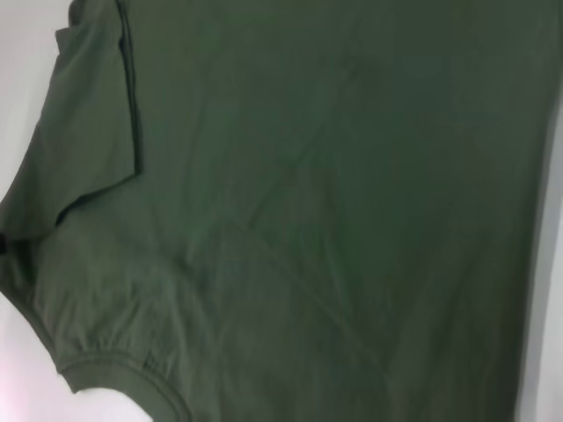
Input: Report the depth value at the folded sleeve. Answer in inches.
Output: It's 18.7 inches away.
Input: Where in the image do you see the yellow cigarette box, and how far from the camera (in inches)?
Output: I can't see the yellow cigarette box here.
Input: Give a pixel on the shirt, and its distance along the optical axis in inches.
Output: <334, 221>, 11.0 inches
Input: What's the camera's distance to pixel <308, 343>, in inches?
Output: Estimated at 10.9 inches.
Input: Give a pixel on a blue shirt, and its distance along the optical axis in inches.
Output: No blue shirt in view, so I can't say.
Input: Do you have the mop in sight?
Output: Nope
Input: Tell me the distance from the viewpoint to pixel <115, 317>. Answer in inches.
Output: Its depth is about 15.4 inches.
